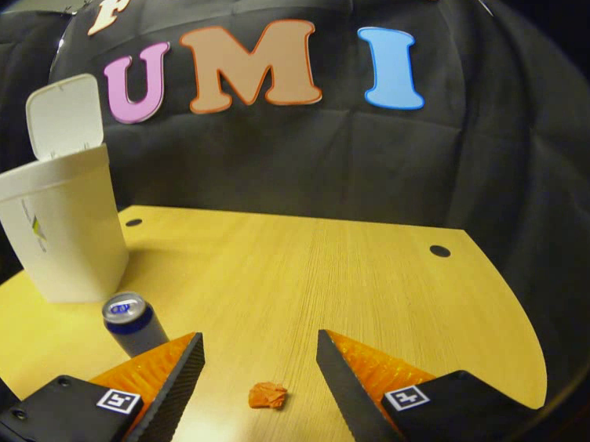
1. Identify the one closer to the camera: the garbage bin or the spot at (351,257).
garbage bin
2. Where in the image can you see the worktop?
(323,270)
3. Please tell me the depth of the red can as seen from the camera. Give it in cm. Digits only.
No red can in this image.
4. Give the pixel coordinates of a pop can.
(133,324)
